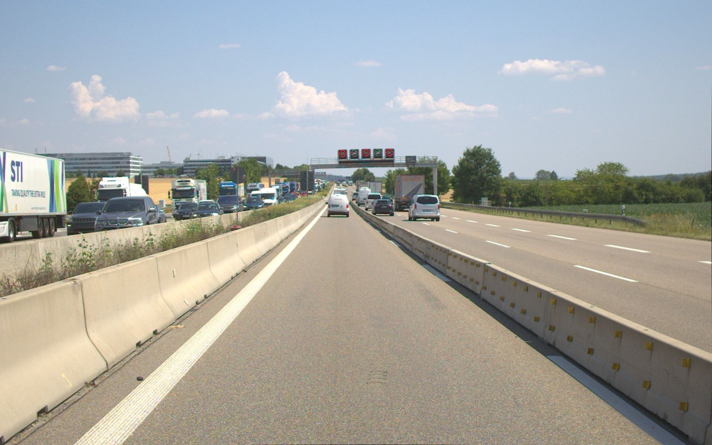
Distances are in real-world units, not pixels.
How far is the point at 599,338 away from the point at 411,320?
16.1 ft

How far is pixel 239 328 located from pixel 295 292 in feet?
19.7

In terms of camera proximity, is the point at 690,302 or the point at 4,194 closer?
the point at 690,302

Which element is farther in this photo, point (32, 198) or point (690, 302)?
point (32, 198)

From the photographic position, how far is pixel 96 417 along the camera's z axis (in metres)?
8.89

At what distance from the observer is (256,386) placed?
1044 centimetres

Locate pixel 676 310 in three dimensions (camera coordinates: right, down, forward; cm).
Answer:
(455, 130, 1792)

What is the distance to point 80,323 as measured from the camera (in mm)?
10512

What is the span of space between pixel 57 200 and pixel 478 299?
46046 millimetres

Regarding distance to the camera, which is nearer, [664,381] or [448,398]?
[664,381]

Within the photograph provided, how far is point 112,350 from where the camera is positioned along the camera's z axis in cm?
1129

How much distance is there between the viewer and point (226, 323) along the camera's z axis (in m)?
15.5

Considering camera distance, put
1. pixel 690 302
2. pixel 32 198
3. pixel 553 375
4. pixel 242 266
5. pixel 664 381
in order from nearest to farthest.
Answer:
pixel 664 381
pixel 553 375
pixel 690 302
pixel 242 266
pixel 32 198

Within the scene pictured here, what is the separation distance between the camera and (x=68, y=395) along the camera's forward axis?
9228 mm

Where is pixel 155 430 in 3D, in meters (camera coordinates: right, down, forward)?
(-1.31, 1.39, 8.40)

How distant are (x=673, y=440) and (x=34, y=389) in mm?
4265

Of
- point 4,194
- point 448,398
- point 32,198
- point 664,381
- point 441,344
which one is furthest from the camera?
point 32,198

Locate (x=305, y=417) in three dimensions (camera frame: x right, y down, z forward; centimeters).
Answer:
(-34, 140, 896)

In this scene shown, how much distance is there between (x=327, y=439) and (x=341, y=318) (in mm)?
8185

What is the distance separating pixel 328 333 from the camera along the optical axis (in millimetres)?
14492

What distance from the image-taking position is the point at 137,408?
9293 mm

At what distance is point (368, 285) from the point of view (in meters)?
22.6

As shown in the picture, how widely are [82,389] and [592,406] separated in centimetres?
386
